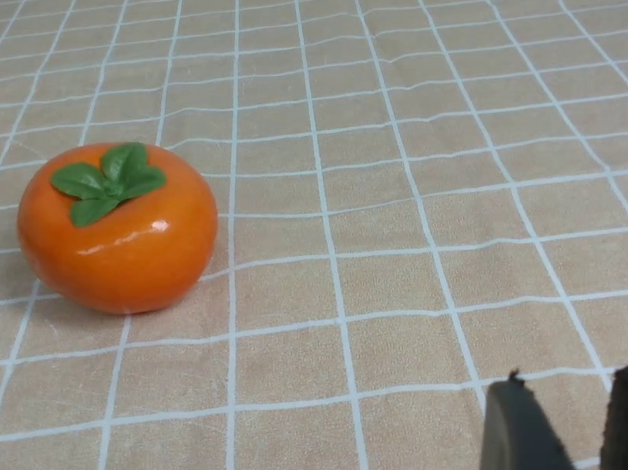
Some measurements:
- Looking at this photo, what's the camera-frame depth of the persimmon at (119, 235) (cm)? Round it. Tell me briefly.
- Depth: 28 cm.
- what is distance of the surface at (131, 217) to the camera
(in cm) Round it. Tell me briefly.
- Approximately 28 cm.
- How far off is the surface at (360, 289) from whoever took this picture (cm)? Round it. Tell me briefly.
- That's 32 cm.
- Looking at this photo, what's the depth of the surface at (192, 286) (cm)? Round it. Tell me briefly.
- Roughly 32 cm from the viewpoint.
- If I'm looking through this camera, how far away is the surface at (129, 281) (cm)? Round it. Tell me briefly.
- It's 28 cm away.
